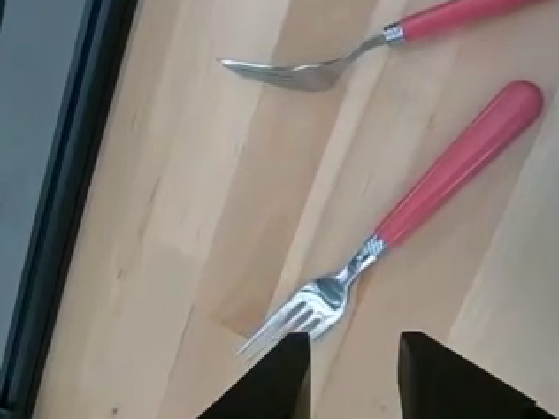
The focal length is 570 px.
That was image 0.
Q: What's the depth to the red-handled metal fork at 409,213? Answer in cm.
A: 27.5
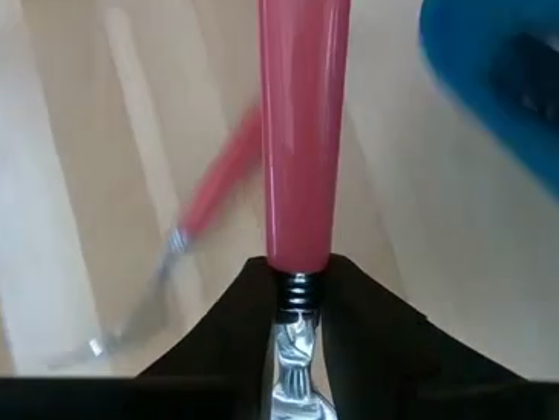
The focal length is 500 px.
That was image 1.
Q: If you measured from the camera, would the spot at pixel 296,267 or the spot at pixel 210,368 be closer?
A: spot at pixel 210,368
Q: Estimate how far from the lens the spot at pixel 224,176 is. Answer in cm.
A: 18.8
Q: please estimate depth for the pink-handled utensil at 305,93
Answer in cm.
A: 9.0
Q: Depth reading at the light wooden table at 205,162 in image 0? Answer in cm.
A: 33.5
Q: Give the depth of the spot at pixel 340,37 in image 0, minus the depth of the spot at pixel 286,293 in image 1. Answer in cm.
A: 19.7
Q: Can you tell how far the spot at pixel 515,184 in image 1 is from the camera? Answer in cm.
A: 16.2
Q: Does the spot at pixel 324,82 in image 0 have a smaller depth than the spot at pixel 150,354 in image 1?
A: No.
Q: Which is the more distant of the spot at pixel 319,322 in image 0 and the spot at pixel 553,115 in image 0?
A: spot at pixel 319,322 in image 0
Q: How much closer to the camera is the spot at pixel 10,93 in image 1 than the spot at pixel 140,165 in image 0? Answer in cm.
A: 11.0
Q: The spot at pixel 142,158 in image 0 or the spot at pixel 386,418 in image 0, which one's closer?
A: spot at pixel 386,418 in image 0
